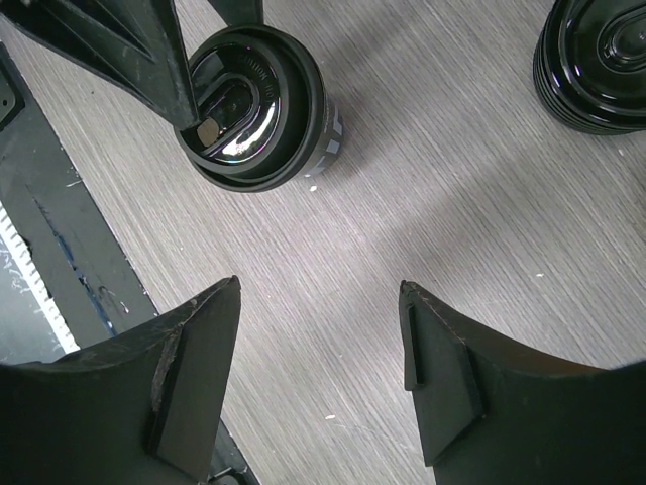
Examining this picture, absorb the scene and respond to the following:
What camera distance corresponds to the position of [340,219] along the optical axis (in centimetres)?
30.6

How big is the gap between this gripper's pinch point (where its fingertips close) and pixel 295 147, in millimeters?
90

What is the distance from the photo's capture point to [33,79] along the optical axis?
0.391 metres

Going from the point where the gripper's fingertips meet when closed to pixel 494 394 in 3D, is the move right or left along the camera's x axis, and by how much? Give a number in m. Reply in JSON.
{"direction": "right", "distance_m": 0.031}

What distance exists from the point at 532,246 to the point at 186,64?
0.237 m

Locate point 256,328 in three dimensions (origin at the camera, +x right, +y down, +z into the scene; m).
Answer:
(-0.058, 0.074, 0.337)

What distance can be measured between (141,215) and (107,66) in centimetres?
21.5

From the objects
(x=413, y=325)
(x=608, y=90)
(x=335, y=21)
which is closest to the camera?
(x=413, y=325)

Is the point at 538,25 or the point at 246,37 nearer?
the point at 246,37

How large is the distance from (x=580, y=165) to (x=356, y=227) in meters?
0.155

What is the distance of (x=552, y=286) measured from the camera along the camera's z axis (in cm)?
26.5

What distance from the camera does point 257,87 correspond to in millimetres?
197

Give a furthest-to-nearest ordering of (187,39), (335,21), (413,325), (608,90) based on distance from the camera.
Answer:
(187,39), (335,21), (608,90), (413,325)

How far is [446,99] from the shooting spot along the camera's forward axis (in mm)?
275

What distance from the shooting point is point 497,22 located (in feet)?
0.857

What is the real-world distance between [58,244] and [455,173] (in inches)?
15.07

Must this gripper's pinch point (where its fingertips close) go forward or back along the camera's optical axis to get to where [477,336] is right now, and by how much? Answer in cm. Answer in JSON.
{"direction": "back", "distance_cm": 6.0}

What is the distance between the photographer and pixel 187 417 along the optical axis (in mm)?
94

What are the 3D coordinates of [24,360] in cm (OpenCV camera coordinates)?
(-32.5, 12.8, 42.4)

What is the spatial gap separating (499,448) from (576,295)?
238mm

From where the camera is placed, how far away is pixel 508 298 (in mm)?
274

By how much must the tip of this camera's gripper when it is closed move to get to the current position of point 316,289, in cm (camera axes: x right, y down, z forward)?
(-0.4, 2.0, 16.8)

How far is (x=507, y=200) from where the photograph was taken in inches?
10.59

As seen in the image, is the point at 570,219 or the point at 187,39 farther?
the point at 187,39

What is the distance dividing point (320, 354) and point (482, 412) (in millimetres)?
259

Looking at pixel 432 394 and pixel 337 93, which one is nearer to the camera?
pixel 432 394

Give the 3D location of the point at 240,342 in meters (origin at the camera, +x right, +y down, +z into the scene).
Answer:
(-0.073, 0.087, 0.343)
